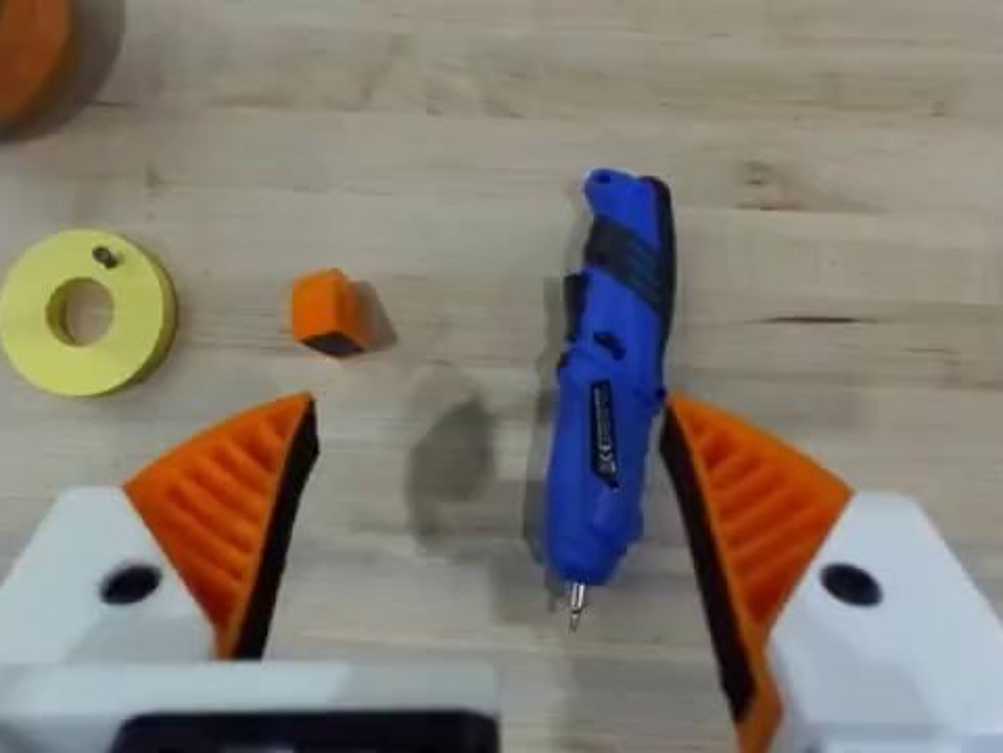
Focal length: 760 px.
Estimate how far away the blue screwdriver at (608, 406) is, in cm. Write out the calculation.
Real size ≈ 20.5 cm
Edges: (593, 584), (629, 175)
Size in the image = √((629 - 593)² + (584 - 175)²) = 411 px
Depth = focal length · real size / size in the image = 760 · 20.5 / 411 = 37.9 cm
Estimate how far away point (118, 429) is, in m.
0.419
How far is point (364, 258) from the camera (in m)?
0.425
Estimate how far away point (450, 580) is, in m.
0.411
